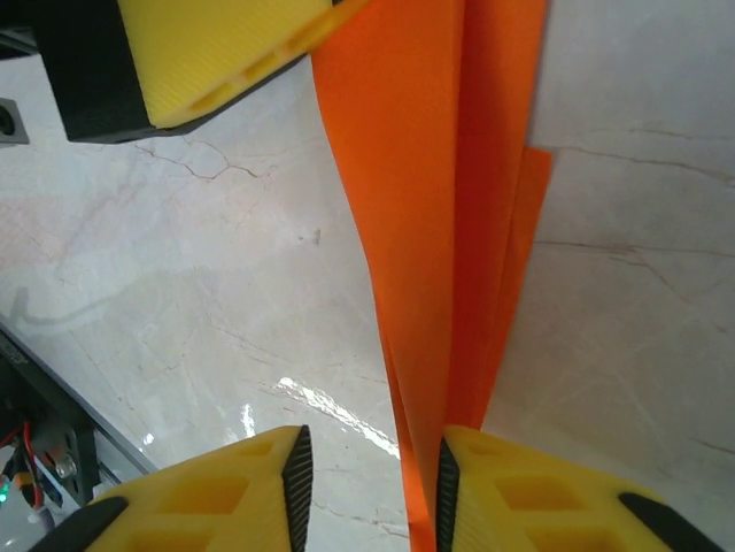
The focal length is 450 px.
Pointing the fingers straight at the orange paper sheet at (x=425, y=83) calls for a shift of 1.0 cm to the right and 6.8 cm up.
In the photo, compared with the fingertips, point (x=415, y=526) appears lower.
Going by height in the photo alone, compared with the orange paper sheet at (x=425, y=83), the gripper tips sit lower.
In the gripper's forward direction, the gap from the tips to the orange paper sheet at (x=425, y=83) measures 2.4 cm.
